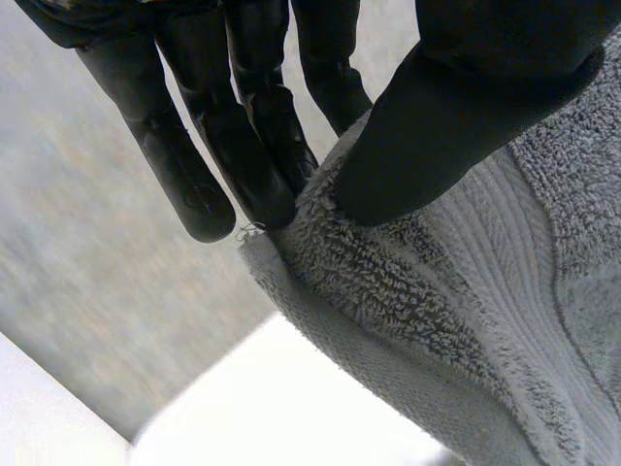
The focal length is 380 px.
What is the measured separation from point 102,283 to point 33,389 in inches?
7.09

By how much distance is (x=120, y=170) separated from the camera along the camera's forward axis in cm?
63.1

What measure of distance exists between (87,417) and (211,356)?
219 mm

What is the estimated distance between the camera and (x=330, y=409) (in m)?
0.512

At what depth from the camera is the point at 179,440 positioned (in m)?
0.607

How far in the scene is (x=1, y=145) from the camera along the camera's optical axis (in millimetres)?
568

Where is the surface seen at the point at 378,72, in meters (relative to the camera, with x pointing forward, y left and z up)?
(0.775, -0.138, 0.335)

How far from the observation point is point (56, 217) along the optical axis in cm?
60.7

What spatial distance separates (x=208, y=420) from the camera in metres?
0.611

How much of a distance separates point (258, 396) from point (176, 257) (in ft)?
0.919

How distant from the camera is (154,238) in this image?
66.4 cm

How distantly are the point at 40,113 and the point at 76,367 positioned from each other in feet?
1.378

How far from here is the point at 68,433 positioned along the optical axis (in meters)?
0.571

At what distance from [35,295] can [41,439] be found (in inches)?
8.58

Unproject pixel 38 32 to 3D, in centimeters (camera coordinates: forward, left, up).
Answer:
(56.5, 40.8, 30.4)

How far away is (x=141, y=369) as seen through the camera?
2.248 ft

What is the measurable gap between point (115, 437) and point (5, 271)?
0.334 metres

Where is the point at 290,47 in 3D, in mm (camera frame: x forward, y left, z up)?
(703, 39, 351)
